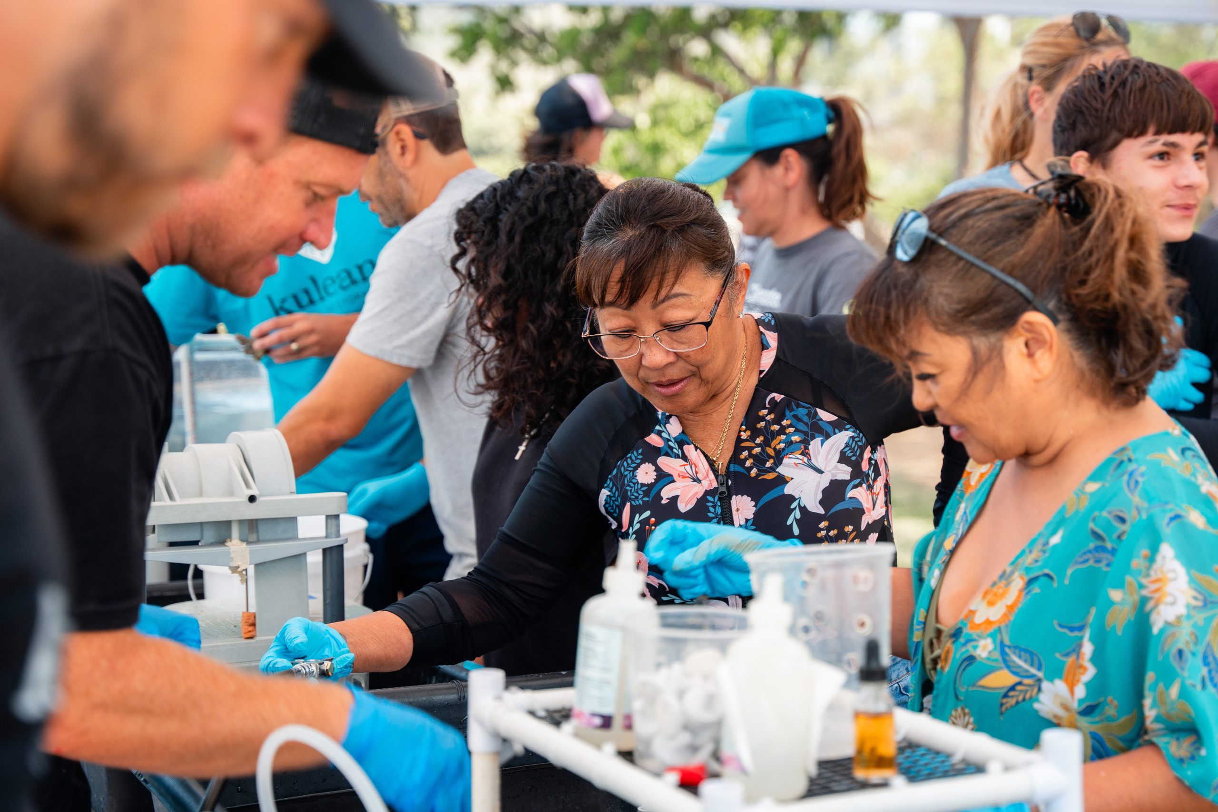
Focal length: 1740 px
**Question:** Not the pixel distance, the real one: how far is the white plastic bucket at pixel (307, 528) from the blue baseball cap at pixel (757, 131)?
**Answer:** They're about 1.15 metres apart.

**Question:** Work out how far the plastic bottle with label at pixel (769, 701) is from the camera's viewpoint.
**Answer:** It's 1.24 metres away.

**Question:** Could you estimate how much farther the blue baseball cap at pixel (757, 131) is from the camera than the sunglasses on head at pixel (922, 233)?
**Answer:** I'd say 1.28 metres.

**Question:** Which object has the greater depth, the woman wearing eyeglasses at pixel (671, 441) or the clear plastic container at pixel (834, 614)?
**Answer:** That's the woman wearing eyeglasses.

**Question:** Is the camera more than 4.2 metres away from the white plastic bucket?
**Answer:** no

